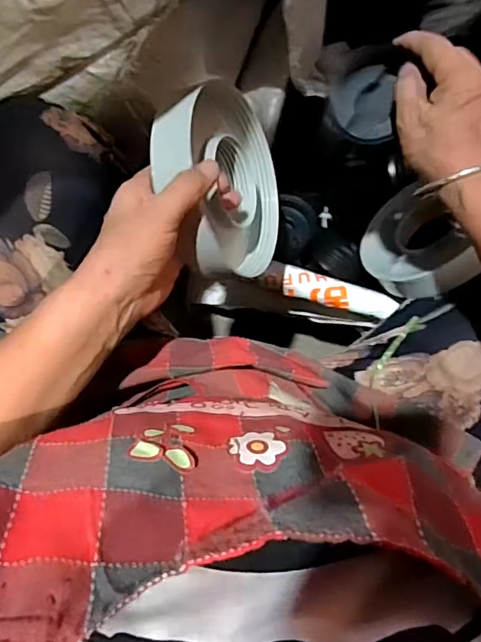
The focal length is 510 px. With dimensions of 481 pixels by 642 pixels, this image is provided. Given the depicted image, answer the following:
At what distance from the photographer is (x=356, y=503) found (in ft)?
0.647

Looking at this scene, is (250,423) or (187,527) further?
(250,423)

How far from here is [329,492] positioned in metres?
0.204

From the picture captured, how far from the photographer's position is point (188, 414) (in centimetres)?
29.5

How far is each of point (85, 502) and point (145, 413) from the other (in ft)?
0.249

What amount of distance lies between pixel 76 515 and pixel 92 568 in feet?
0.083

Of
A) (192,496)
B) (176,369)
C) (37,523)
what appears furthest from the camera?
(176,369)

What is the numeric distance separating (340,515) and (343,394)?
0.278 metres

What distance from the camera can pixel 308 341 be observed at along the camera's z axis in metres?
0.815

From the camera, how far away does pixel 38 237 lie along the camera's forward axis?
1.212 feet

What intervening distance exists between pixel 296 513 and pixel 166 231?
0.650 feet

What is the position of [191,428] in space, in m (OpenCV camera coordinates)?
(-0.027, 0.059, 0.280)

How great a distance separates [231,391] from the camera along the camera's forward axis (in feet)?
1.402

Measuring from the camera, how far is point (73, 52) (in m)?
0.359

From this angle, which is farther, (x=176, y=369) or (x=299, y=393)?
(x=299, y=393)

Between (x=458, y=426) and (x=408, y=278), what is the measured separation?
0.155 meters

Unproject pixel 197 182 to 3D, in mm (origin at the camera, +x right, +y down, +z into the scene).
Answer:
(-28, -90, 330)

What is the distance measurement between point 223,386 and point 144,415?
146 mm

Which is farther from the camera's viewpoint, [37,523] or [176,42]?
[176,42]

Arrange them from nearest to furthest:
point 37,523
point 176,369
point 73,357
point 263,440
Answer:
point 37,523, point 263,440, point 73,357, point 176,369

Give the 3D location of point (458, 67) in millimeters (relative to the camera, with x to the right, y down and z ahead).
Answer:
(150, -173, 351)

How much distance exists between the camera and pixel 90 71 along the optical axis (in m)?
0.422

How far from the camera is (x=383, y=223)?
0.611 m
